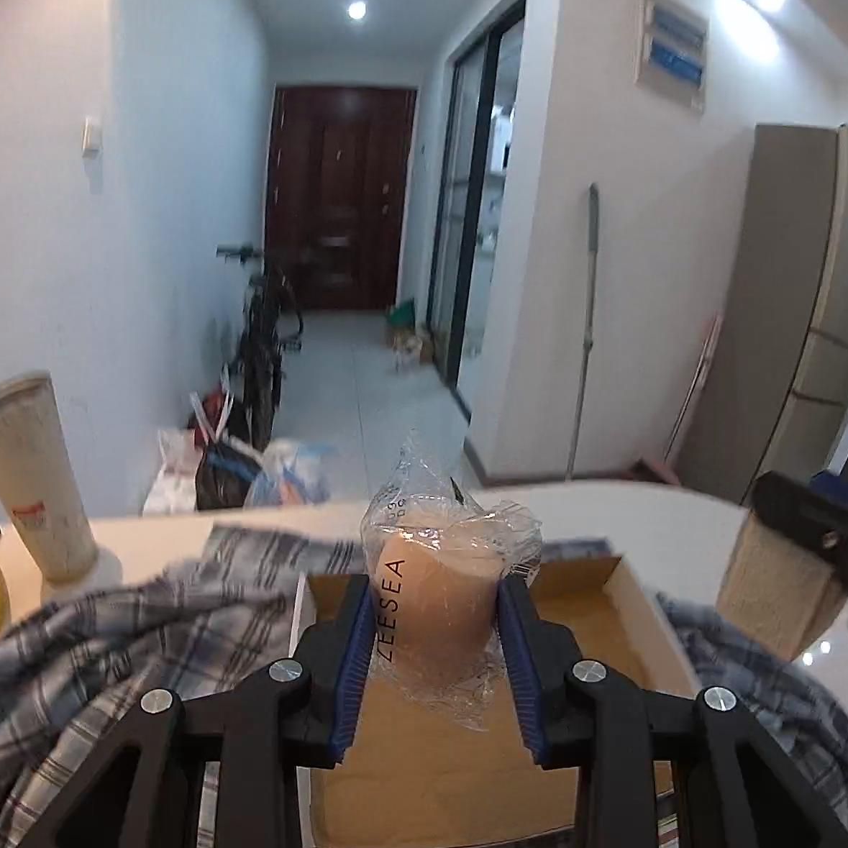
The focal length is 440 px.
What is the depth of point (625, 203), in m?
1.182
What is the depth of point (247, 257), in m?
1.525
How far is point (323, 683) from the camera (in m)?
0.075
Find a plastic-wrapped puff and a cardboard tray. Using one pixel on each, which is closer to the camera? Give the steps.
Plastic-wrapped puff: pixel (439, 553), depth ≈ 11.3 cm
Cardboard tray: pixel (423, 784), depth ≈ 20.5 cm
Compare the depths: 11.3 < 20.5
Answer: plastic-wrapped puff
